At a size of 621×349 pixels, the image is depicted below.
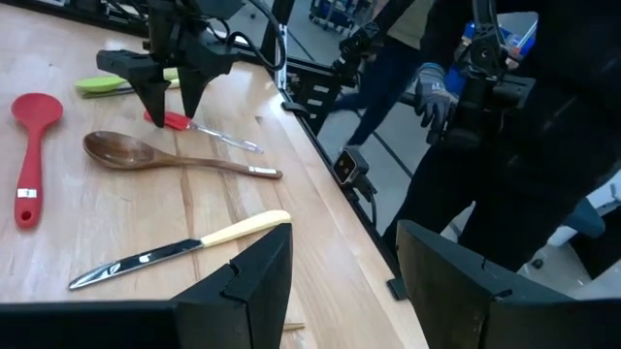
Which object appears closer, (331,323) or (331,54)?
(331,323)

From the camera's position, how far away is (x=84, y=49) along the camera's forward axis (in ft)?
1.661

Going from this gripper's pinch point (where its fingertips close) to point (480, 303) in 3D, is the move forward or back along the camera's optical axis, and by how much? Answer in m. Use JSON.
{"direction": "back", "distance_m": 0.050}

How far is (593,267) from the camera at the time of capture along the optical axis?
2089 millimetres

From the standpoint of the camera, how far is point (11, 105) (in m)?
0.357

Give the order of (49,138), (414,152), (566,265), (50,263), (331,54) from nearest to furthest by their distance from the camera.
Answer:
(50,263) < (49,138) < (566,265) < (414,152) < (331,54)

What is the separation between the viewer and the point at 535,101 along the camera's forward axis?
21.55 inches

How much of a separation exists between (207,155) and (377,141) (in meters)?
2.429

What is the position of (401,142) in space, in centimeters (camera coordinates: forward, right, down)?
(288.4, 81.1, -31.9)

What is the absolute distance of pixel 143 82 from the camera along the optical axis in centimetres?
36.6

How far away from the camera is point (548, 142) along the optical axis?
1.785 ft

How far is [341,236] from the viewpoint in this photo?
40.2cm

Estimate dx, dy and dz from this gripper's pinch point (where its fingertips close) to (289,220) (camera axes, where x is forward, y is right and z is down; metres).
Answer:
(0.264, -0.038, 0.032)

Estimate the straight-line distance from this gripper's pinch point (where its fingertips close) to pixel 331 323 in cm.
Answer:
22.8

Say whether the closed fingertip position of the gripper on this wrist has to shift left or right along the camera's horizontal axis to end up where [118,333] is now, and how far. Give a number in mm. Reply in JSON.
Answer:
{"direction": "left", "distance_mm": 33}

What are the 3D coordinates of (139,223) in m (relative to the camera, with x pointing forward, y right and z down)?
(0.304, -0.169, 0.045)

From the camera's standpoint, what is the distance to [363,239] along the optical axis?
412 millimetres

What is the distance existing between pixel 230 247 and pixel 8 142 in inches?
9.81

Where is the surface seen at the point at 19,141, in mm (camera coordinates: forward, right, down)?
(323, -305, -38)

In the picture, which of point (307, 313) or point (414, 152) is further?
point (414, 152)

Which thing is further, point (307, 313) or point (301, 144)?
point (301, 144)

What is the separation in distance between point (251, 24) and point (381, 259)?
3876 mm

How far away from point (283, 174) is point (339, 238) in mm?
125

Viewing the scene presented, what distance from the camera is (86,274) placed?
0.249 m

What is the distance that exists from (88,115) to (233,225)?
243mm

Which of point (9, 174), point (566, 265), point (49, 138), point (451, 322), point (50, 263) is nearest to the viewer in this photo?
point (451, 322)

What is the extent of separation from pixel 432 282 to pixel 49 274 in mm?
287
